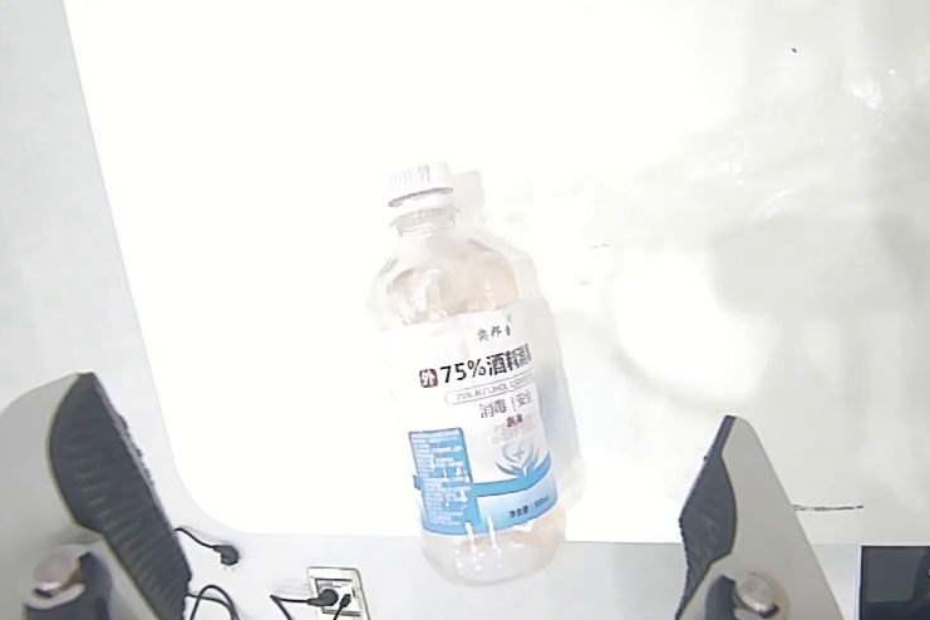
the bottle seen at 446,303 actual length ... 175 mm
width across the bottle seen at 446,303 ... 59 mm
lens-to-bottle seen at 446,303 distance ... 243 mm
